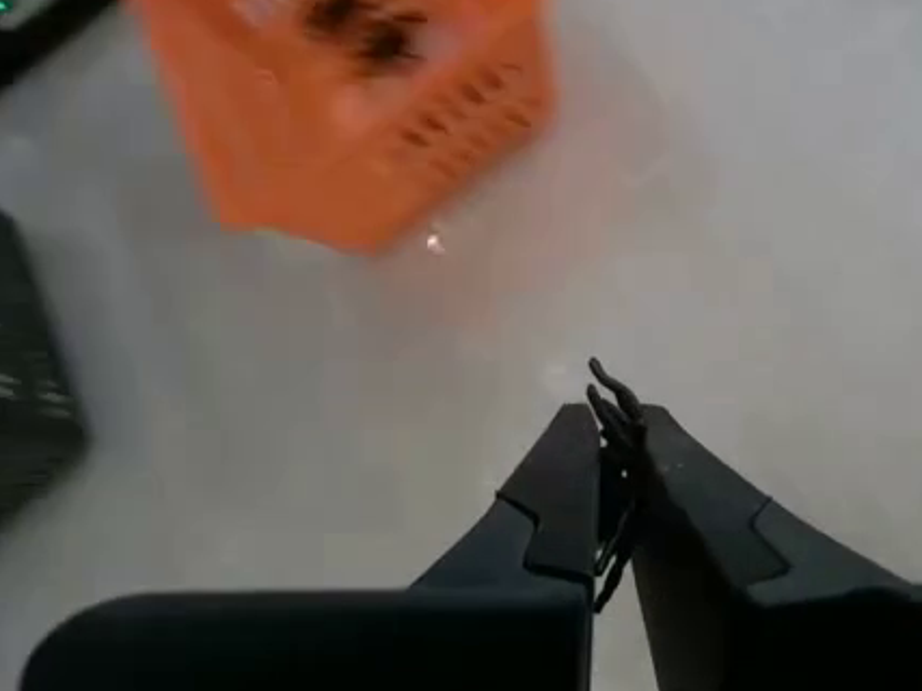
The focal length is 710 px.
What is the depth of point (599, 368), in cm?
19.8
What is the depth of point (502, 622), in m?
0.035
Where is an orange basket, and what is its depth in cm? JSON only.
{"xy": [396, 122], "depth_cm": 19.4}
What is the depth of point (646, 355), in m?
0.202
